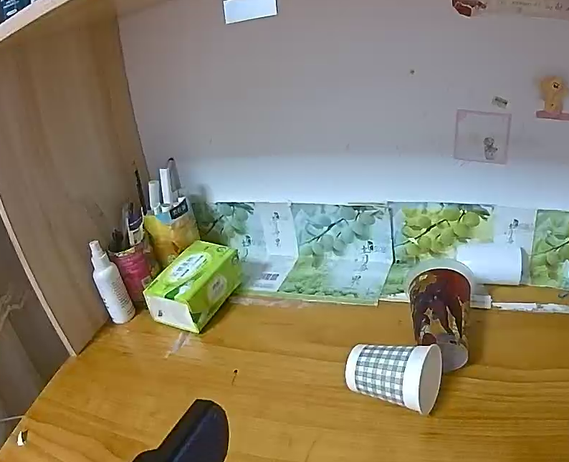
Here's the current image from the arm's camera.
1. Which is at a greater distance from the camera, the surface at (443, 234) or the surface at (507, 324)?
The surface at (443, 234)
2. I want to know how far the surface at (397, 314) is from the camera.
0.556 meters
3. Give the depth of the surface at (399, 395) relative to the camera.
0.390 meters
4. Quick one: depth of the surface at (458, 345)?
0.418 meters
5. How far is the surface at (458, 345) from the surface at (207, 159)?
0.482 meters
